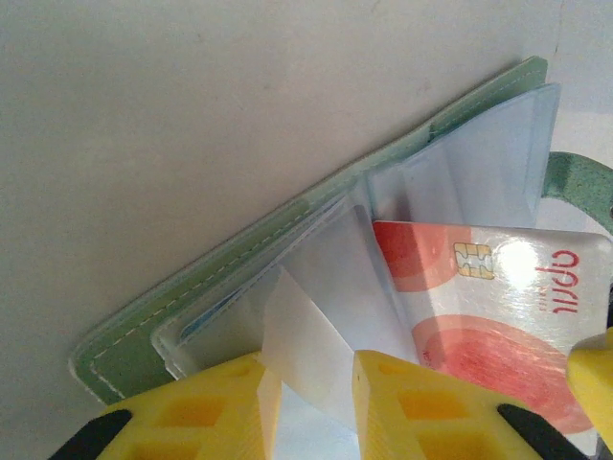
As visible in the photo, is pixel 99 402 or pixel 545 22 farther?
pixel 545 22

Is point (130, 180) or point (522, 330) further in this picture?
point (522, 330)

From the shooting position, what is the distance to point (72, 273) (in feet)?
0.216

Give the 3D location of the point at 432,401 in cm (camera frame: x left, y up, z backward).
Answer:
(-2.3, -3.2, -6.9)

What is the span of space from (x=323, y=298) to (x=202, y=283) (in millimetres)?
31

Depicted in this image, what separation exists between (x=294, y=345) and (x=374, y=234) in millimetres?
36

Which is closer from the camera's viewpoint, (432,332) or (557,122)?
(432,332)

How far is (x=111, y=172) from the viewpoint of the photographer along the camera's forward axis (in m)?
0.065

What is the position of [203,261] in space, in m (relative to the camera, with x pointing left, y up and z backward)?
(0.022, -0.007, -0.079)

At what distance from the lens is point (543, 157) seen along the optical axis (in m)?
0.147

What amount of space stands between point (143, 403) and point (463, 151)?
4.13 inches

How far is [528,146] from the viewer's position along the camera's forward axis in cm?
13.8

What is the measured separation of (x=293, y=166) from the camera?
87mm

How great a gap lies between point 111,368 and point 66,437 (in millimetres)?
17

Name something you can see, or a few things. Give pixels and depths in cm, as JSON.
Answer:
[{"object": "red-and-white credit card", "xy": [498, 316], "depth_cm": 9.9}]

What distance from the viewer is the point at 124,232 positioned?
2.71 inches

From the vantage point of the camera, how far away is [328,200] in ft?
0.304

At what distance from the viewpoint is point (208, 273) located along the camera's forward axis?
8.1 cm
